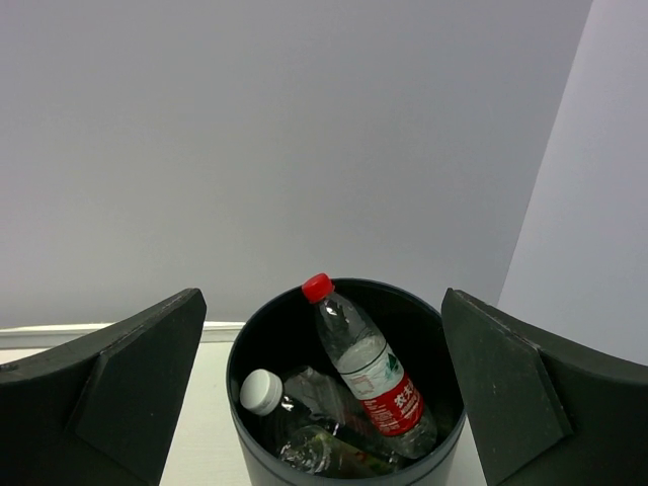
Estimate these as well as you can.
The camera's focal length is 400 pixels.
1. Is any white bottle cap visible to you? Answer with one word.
Yes
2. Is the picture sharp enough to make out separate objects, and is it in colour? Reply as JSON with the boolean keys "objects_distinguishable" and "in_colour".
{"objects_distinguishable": true, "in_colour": true}
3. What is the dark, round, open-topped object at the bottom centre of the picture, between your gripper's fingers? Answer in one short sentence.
It is a bin with bottles in it.
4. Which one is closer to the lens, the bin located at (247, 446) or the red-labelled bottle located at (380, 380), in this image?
bin
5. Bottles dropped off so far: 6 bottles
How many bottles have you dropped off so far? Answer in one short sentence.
I have dropped off 6 bottles so far.
